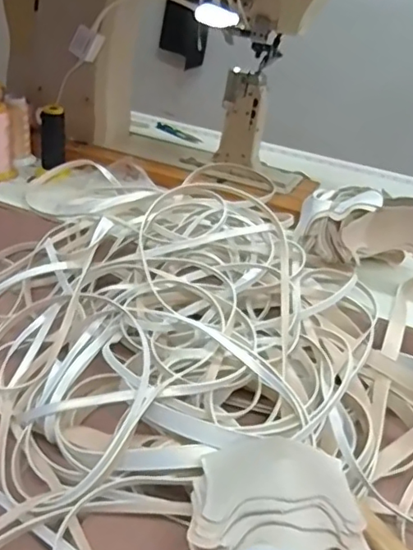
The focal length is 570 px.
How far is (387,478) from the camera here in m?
0.630

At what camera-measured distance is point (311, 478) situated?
0.472 meters

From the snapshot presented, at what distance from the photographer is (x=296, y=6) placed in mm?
839

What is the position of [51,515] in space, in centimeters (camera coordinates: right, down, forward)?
(-13.5, 20.9, 50.8)

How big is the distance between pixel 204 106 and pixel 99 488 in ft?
6.491

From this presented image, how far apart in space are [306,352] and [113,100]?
62.3cm

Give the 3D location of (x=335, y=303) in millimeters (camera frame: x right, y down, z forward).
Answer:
(160, 35, 718)

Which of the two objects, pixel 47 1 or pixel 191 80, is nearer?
pixel 47 1

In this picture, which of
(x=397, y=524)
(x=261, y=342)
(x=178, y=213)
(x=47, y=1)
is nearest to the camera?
(x=397, y=524)

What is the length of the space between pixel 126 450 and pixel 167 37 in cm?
188.1

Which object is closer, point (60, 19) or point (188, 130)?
point (60, 19)

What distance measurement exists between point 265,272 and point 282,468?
0.987 ft

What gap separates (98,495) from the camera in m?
0.513

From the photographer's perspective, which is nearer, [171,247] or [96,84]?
[171,247]

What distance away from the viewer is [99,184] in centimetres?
90.8

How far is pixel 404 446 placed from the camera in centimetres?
63.4

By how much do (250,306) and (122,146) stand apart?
19.32 inches

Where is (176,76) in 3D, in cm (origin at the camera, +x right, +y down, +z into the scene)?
(-12.0, -78.1, 221.3)

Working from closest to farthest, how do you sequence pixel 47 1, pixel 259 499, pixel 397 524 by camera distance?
1. pixel 259 499
2. pixel 397 524
3. pixel 47 1

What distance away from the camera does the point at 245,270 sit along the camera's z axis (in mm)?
739

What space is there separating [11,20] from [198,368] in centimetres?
72.4

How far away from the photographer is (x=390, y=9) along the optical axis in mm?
1921

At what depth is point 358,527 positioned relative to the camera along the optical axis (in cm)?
47.7
